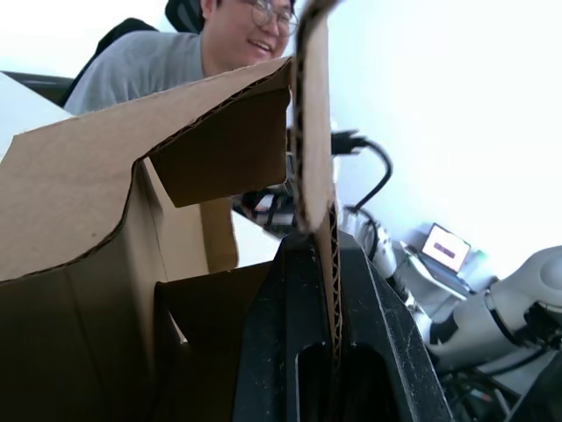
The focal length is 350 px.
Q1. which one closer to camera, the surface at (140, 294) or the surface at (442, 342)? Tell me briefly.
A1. The surface at (140, 294), by the look of it.

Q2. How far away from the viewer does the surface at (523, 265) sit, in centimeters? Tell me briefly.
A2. About 33.6 cm from the camera.

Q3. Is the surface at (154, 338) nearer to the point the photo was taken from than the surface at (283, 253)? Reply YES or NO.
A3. NO

